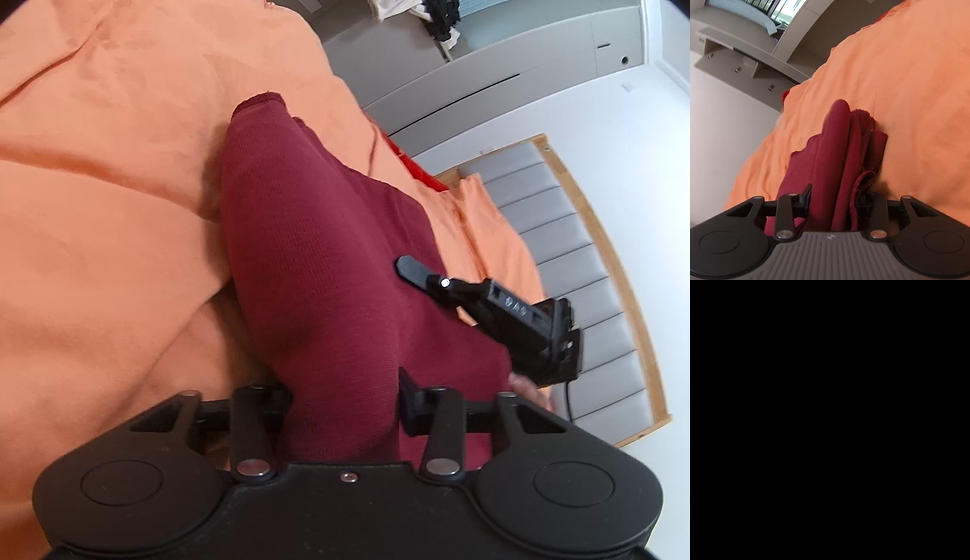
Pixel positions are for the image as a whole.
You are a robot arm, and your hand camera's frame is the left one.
Can you tell if the orange bedspread at x=108, y=194 is closer to the camera than the grey wardrobe at x=540, y=65?
(A) Yes (B) No
-> A
What's the distance to the point at x=321, y=477 from the camera position?
(A) 1.8 cm (B) 6.1 cm (C) 4.0 cm (D) 2.7 cm
-> B
Can you measure the orange bedspread at x=108, y=194 to the grey wardrobe at x=540, y=65?
(A) 241.8 cm (B) 381.3 cm
-> A
From where this photo was taken, how far away is the point at x=436, y=80?
(A) 158.4 cm (B) 343.6 cm
-> A
